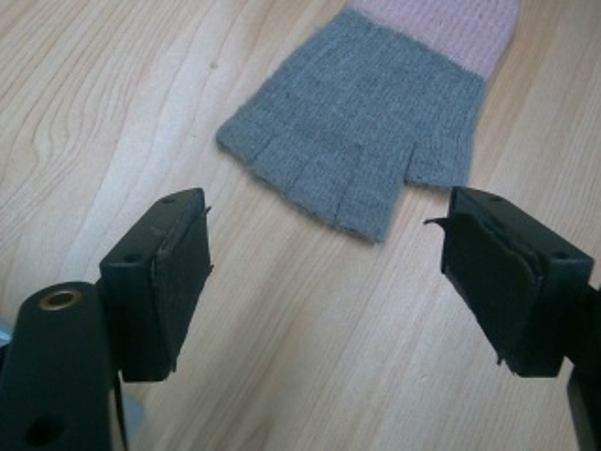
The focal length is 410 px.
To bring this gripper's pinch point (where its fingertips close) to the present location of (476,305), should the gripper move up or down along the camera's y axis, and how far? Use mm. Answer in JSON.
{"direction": "down", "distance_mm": 23}

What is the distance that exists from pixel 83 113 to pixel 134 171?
0.040m

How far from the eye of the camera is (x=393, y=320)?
183 mm

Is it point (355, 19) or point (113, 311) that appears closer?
point (113, 311)

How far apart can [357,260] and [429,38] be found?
133 mm

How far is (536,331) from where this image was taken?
0.248 ft

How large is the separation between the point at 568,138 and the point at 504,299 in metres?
0.179

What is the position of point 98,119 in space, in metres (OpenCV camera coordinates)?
(-0.097, -0.051, 0.196)

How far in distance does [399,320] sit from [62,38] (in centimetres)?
21.7

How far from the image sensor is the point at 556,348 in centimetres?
7.7

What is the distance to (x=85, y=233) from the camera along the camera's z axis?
18.1cm

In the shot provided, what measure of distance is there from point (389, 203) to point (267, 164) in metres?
0.061

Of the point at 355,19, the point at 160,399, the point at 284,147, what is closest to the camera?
the point at 160,399

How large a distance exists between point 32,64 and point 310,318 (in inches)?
7.25

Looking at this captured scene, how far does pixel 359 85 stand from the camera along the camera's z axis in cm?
21.2

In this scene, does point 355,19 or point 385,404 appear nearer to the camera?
point 385,404

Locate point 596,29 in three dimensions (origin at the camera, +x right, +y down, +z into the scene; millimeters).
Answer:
(174, -116, 238)

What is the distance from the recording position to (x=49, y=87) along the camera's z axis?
198 millimetres

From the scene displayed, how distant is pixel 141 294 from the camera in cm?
7.2

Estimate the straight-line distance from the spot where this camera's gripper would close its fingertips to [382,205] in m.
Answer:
0.095

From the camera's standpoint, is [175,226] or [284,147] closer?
[175,226]

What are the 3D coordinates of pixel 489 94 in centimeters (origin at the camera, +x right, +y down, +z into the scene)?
(10.2, -7.1, 22.0)

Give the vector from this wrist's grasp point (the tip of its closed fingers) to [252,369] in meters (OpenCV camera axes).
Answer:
(-0.025, 0.065, 0.064)

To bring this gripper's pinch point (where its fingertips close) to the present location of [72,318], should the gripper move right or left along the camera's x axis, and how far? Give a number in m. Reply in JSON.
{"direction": "left", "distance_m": 0.042}

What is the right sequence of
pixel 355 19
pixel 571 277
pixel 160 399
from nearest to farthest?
pixel 571 277, pixel 160 399, pixel 355 19

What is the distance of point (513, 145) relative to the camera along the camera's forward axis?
0.212 metres

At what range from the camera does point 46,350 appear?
60 millimetres
